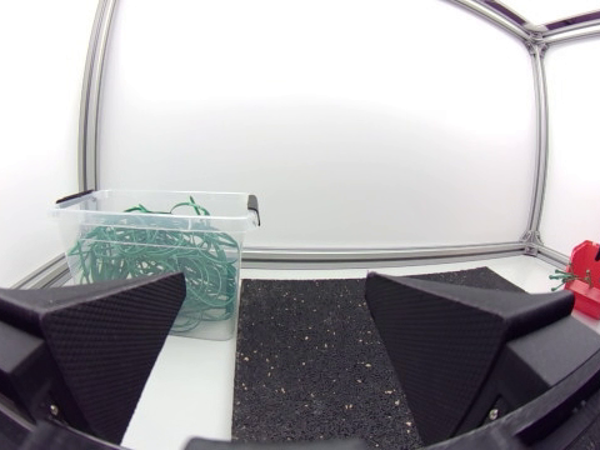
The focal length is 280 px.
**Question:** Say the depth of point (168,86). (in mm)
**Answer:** 520 millimetres

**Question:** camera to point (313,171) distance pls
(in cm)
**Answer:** 62.4 centimetres

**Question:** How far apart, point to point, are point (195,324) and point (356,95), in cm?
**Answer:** 56.3 centimetres

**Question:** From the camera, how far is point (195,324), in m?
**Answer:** 0.338 metres

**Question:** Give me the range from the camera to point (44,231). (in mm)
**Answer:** 377 millimetres

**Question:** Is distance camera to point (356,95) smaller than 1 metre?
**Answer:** yep

